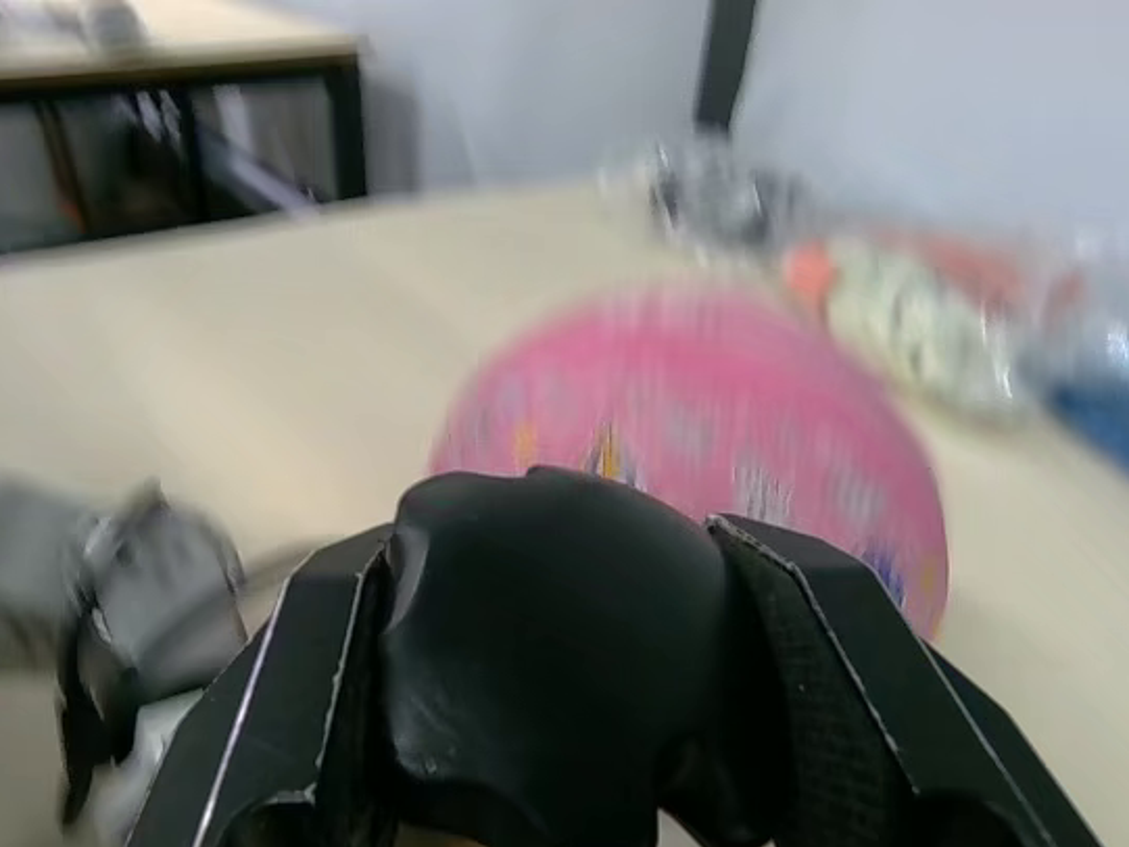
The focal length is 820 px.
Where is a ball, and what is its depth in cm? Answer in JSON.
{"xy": [702, 397], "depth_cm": 22.2}
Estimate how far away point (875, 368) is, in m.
0.564
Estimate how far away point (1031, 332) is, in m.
0.525
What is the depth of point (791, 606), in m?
0.073
